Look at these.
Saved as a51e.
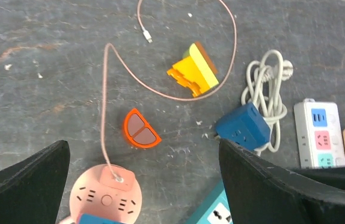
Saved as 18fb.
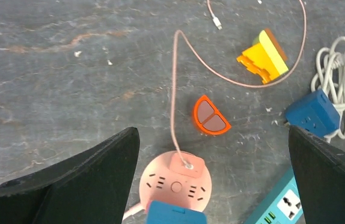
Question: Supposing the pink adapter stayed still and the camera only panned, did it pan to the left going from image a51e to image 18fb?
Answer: Yes.

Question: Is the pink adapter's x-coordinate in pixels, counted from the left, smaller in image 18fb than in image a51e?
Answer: No.

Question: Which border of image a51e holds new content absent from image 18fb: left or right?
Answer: Right.

